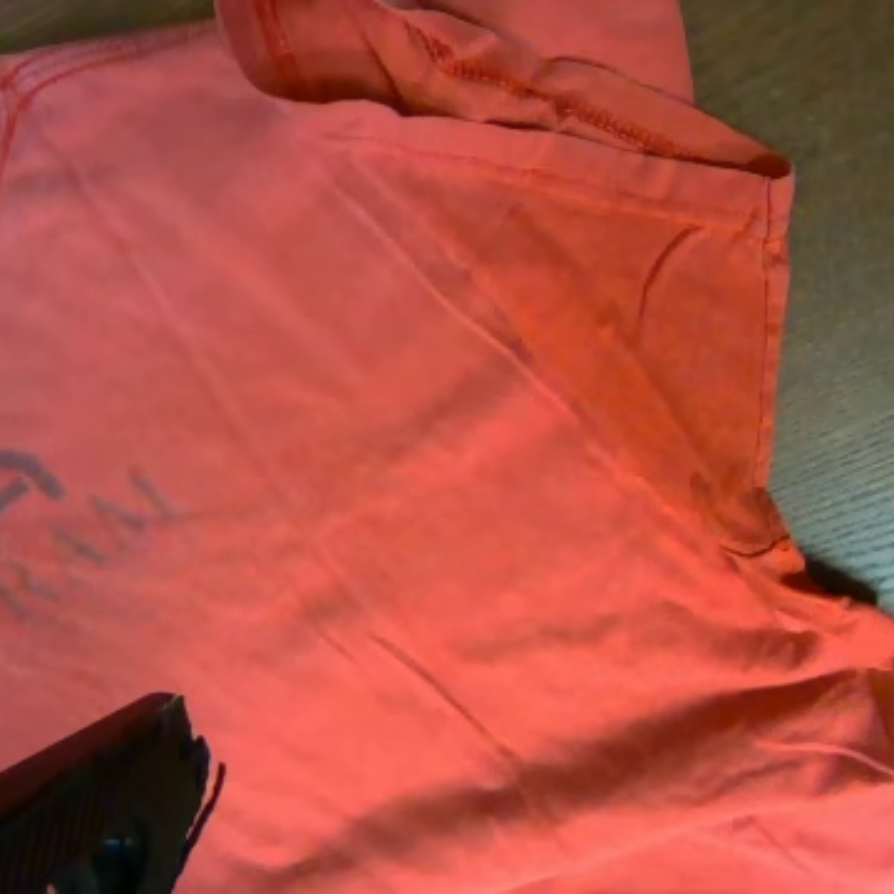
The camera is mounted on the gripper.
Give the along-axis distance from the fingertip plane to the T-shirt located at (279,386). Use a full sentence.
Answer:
Moving straight along its axis, the tool tip reaches the level of the T-shirt located at (279,386) after 18.8cm.
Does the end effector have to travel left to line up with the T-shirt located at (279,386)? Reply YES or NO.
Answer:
YES
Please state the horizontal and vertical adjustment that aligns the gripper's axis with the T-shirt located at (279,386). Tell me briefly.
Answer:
Move the gripper 10.0cm to the left and 2.6cm down.
